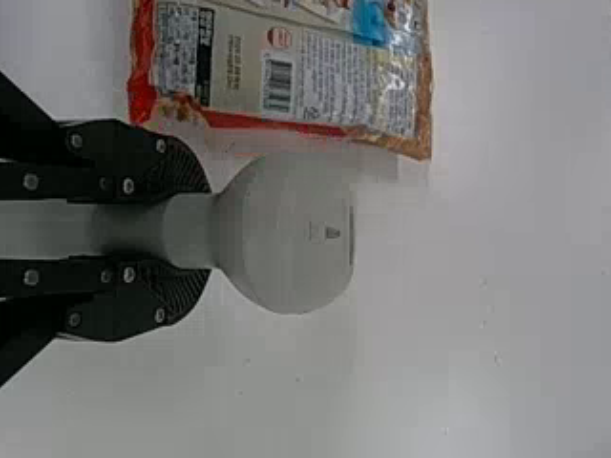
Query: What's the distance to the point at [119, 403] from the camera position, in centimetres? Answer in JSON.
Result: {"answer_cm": 24.1}
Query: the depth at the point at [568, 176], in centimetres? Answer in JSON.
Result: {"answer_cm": 38.2}
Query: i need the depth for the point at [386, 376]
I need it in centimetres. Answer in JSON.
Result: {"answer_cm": 29.1}
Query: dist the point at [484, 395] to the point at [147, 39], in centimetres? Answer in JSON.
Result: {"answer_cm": 34.0}
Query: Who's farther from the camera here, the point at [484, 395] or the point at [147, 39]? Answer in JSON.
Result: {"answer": "point at [484, 395]"}
